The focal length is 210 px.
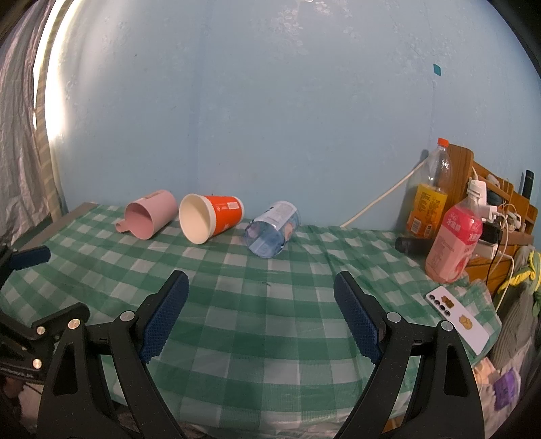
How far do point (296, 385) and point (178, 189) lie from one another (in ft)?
1.430

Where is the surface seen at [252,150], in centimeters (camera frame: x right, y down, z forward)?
(-2.3, -15.5, 43.6)

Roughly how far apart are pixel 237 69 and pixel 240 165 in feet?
0.752

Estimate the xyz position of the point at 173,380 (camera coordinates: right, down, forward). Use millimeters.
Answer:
(-75, 136, 124)

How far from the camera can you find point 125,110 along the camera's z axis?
0.365m

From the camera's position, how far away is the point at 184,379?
5.07 inches

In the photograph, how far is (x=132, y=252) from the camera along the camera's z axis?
27.4 cm

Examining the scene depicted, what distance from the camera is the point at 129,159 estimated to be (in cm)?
40.6

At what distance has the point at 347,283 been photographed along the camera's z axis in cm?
9.4

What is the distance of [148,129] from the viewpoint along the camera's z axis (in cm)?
39.0

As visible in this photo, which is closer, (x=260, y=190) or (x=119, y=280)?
(x=119, y=280)

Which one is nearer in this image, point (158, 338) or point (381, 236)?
point (158, 338)

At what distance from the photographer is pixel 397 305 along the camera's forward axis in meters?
0.241

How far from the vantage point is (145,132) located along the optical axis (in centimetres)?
39.1

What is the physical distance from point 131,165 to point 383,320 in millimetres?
528

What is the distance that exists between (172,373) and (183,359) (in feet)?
0.064

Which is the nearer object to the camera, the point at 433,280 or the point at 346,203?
the point at 433,280
